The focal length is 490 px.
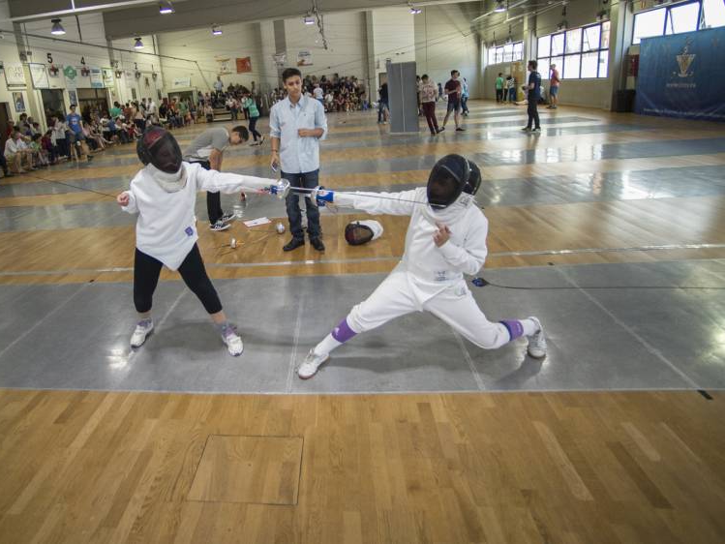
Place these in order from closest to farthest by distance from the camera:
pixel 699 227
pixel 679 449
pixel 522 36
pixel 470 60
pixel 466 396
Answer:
pixel 679 449
pixel 466 396
pixel 699 227
pixel 522 36
pixel 470 60

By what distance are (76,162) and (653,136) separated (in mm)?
15063

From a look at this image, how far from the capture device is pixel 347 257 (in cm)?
494

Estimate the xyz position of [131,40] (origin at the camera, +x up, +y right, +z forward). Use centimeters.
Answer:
(1159, -1157, 2442)

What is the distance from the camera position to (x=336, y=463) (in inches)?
90.5

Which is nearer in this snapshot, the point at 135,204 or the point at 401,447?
the point at 401,447

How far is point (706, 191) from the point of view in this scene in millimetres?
6306

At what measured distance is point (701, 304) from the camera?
3.54m

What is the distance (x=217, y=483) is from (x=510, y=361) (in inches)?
71.6

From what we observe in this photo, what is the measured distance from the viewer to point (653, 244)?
15.4 feet

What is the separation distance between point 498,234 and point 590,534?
12.4 feet

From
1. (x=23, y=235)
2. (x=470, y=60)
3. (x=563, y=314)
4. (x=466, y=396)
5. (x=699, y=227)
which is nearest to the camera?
(x=466, y=396)

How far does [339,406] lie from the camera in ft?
8.85

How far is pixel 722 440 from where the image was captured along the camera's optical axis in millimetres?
2290

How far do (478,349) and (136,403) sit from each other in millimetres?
2098

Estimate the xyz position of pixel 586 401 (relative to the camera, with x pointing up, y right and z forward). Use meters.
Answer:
(-0.69, 1.19, 2.61)

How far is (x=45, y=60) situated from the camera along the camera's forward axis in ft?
58.9

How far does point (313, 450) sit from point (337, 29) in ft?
95.8

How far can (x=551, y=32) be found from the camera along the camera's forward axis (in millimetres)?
22714

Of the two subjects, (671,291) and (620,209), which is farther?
(620,209)

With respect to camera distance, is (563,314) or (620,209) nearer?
(563,314)

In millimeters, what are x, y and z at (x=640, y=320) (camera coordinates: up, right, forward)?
(-336, 1909, 3365)

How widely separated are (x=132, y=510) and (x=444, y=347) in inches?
77.4
